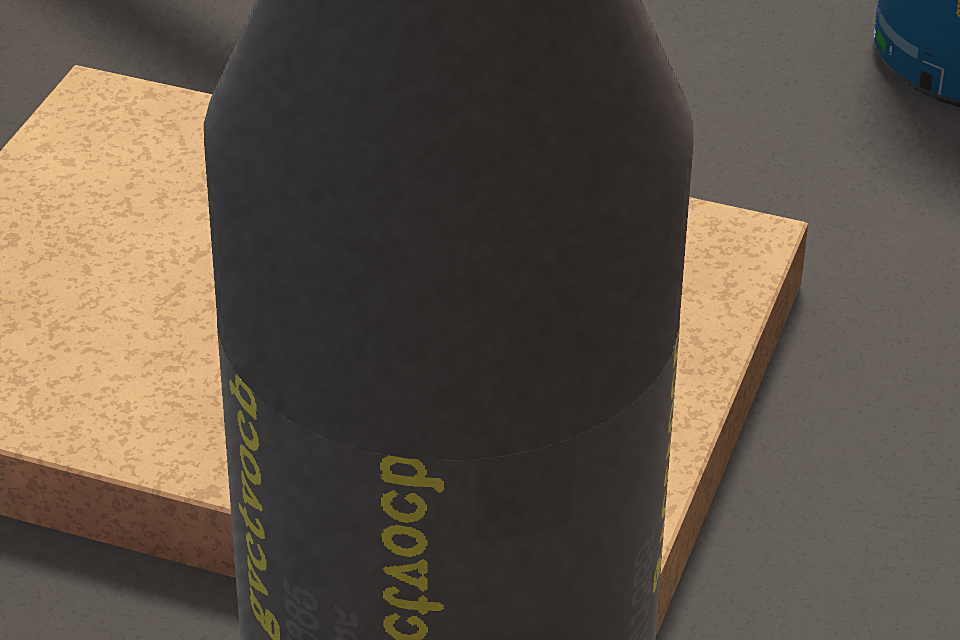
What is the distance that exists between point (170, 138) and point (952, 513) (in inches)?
9.03

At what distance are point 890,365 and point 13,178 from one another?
23.2 cm

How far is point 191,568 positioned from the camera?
57.2 cm

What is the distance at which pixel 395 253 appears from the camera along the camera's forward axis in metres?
0.36

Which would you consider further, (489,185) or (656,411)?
(656,411)

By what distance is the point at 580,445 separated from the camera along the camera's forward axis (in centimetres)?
38.7

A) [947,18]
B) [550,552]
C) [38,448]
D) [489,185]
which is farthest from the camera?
[947,18]

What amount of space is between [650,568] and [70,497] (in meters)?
0.19

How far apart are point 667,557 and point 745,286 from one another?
9.8cm

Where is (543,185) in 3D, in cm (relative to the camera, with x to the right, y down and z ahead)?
(0.9, -1.9, 35.7)

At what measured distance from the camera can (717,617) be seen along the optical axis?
56.2cm

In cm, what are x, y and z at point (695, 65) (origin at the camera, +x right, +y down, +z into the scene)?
(6.3, -7.5, 73.4)

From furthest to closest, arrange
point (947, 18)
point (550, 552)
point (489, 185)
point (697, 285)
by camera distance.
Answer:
point (947, 18)
point (697, 285)
point (550, 552)
point (489, 185)

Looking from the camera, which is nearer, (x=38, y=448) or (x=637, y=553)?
(x=637, y=553)

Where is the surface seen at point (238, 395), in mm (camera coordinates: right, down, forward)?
(-39, 12, 398)

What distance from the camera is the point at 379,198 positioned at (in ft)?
1.17

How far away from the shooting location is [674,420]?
22.85 inches

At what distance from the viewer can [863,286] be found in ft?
2.15

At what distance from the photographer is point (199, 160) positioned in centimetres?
65.8

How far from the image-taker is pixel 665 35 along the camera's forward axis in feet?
2.45

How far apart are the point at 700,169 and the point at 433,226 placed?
34.7 centimetres

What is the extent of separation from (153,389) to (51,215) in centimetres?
7.5
